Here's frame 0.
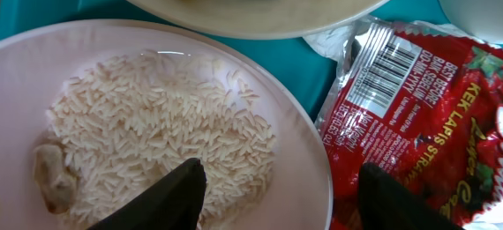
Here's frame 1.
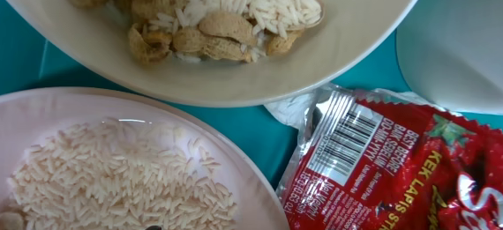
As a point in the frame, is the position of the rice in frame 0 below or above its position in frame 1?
above
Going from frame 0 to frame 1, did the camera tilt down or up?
up
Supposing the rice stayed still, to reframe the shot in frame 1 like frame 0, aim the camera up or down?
down
